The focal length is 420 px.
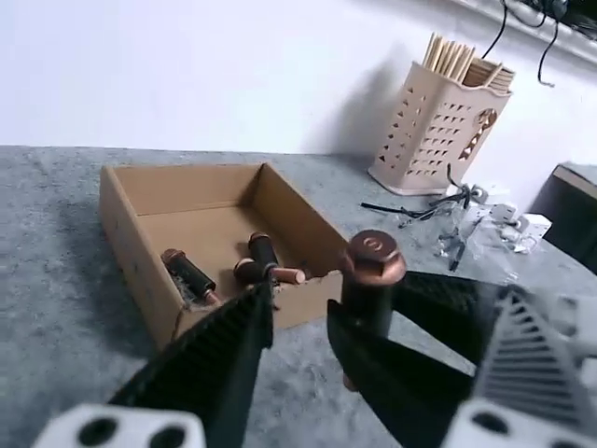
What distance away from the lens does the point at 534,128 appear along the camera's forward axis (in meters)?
0.95

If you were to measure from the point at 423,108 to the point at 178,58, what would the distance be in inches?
13.13

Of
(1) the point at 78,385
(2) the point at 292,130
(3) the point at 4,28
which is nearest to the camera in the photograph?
(1) the point at 78,385

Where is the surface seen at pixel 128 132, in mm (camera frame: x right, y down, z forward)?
(-205, -112, 509)

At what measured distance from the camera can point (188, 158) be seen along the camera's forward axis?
0.55 meters

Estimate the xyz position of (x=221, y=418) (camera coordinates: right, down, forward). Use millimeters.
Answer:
(-15, 37, 81)

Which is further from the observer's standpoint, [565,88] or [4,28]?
[565,88]

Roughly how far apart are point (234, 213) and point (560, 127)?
912 millimetres

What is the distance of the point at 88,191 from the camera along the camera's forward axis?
41.3 cm

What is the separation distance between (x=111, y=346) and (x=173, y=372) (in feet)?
0.71

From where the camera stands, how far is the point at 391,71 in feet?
2.17

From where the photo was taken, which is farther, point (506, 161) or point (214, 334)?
point (506, 161)

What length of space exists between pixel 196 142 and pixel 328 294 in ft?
1.06

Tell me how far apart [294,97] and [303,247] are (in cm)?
27.4

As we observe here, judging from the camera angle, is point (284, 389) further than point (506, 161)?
No

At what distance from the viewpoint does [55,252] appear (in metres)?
0.33

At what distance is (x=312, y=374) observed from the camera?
307 millimetres

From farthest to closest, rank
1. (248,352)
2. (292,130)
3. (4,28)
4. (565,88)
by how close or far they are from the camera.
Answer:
(565,88) → (292,130) → (4,28) → (248,352)

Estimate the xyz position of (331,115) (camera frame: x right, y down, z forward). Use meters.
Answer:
(0.052, -0.171, 0.656)

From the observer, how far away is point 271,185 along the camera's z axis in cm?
44.6

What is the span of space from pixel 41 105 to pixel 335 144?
414 millimetres

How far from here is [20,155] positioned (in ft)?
1.40

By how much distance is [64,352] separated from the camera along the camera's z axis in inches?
10.39
